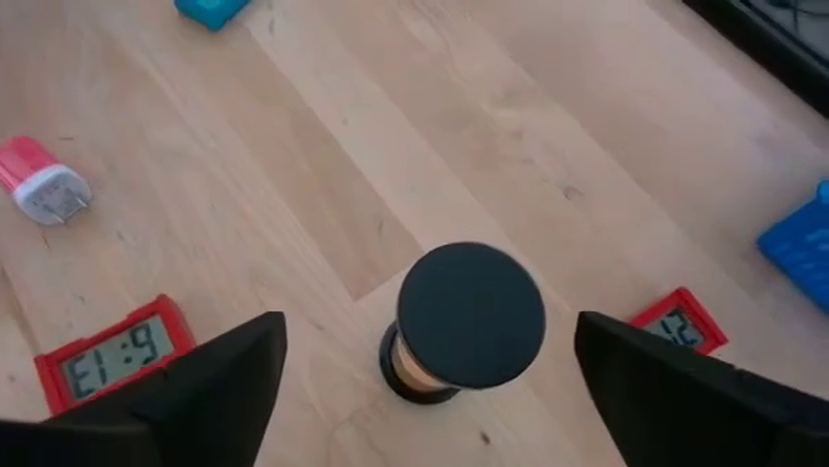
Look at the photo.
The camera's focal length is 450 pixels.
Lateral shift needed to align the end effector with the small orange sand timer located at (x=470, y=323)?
Right 1.4 cm.
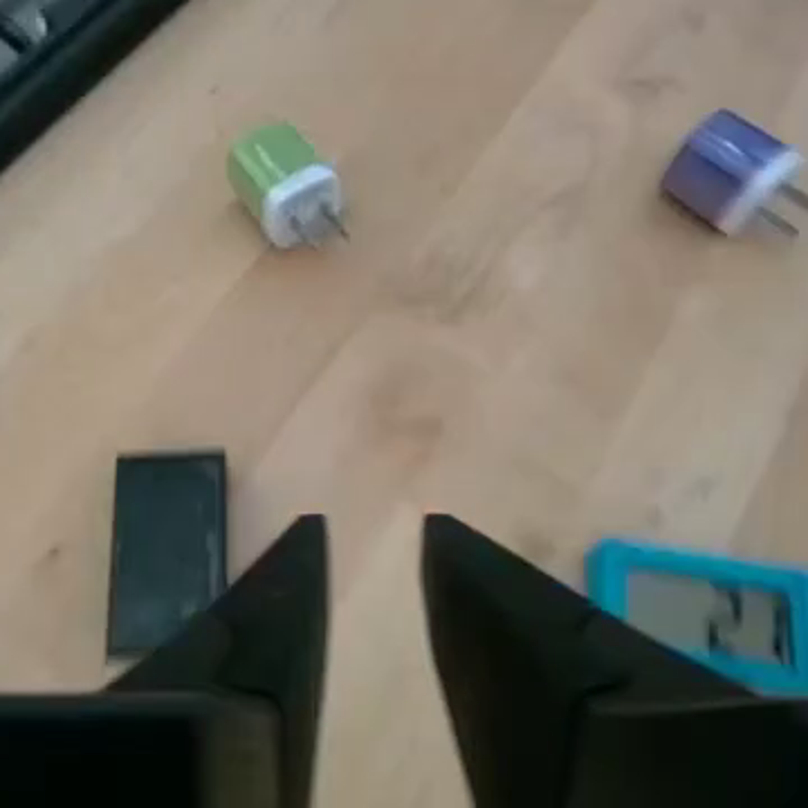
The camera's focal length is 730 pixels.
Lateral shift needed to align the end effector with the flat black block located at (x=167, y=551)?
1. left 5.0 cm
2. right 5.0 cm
1
